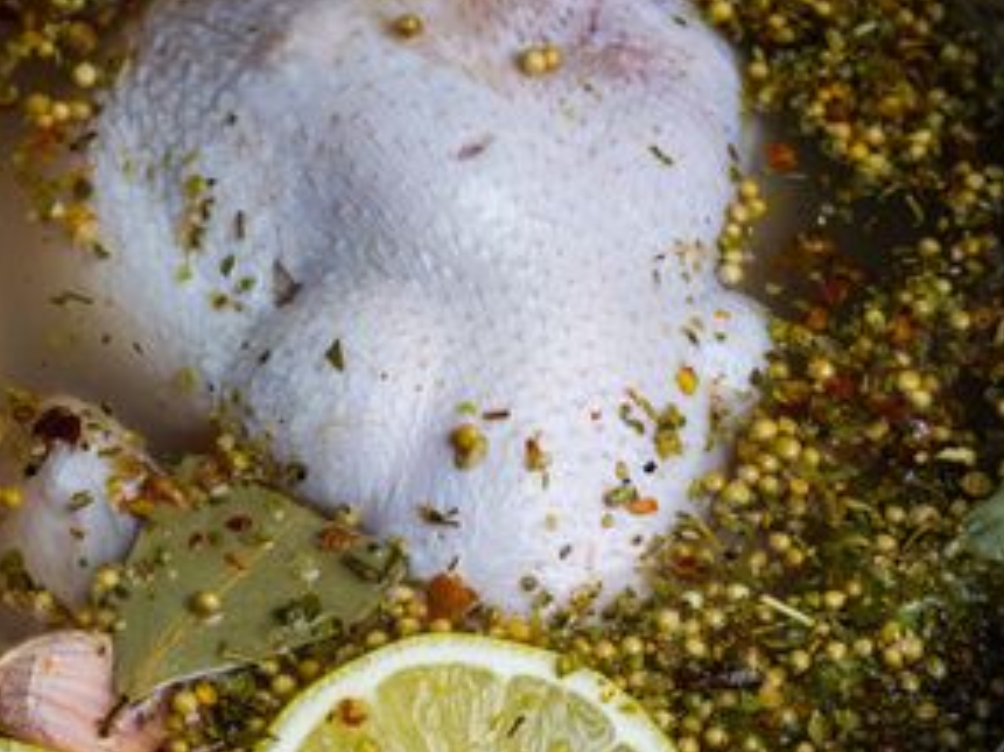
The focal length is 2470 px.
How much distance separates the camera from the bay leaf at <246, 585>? 11.9 inches
